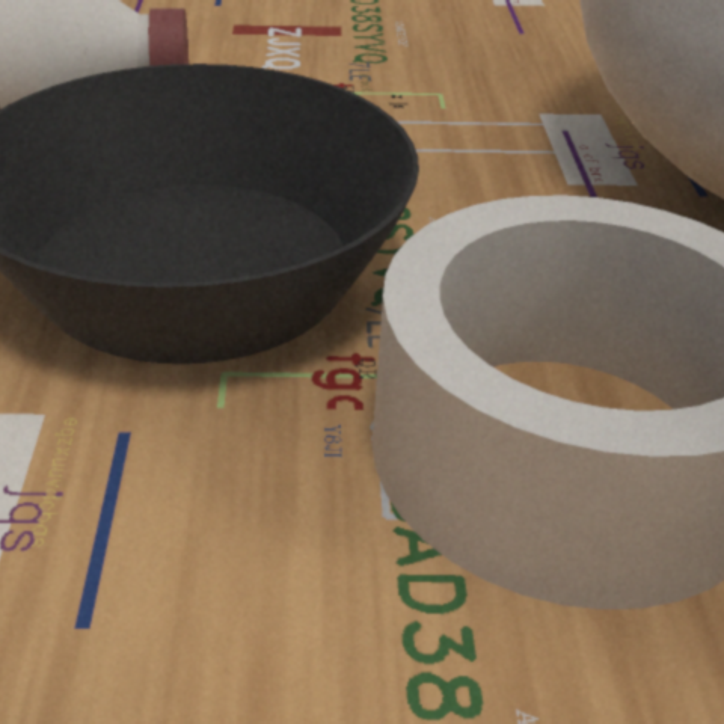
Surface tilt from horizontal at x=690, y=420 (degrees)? 0
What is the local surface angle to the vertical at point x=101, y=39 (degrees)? 25
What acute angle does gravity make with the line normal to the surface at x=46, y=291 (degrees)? 66
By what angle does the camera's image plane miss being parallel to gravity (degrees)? 39
